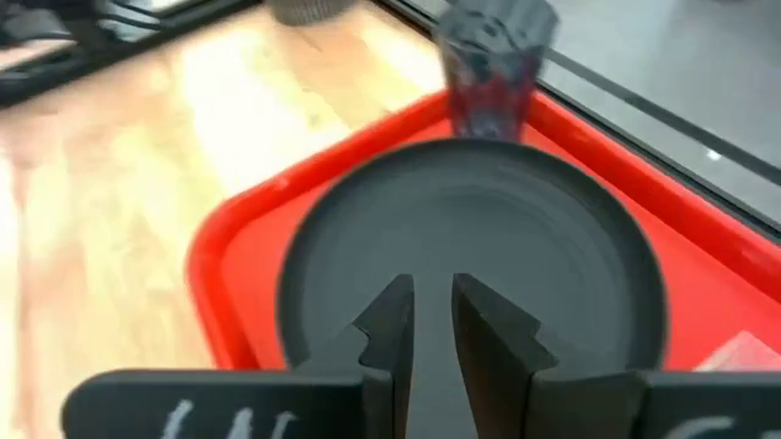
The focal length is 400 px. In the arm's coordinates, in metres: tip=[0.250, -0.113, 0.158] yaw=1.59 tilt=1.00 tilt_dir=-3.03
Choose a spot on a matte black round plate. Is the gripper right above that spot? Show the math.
Matte black round plate: at (478, 207)
Going straight down, the gripper lands at: (448, 406)
Gap right in the picture ≈ 0.037 m
Gap up in the picture ≈ 0.150 m
Picture right, in the arm's axes = (cos(yaw), sin(yaw)) = (cos(1.59), sin(1.59)) = (-0.019, 1.000)
Picture up, in the arm's axes = (-sin(yaw), cos(yaw)) = (-1.000, -0.019)
Move = gap right × picture right + gap up × picture up = 0.037 × (-0.019, 1.000) + 0.150 × (-1.000, -0.019) = (-0.151, 0.034) m
New position = tip + move = (0.250, -0.113) + (-0.151, 0.034) = (0.099, -0.079) m
Length of the move = √((-0.151)² + 0.034²) = 0.155 m
Lined up (within 0.02 m)? 0.155 ≥ 0.02, so no
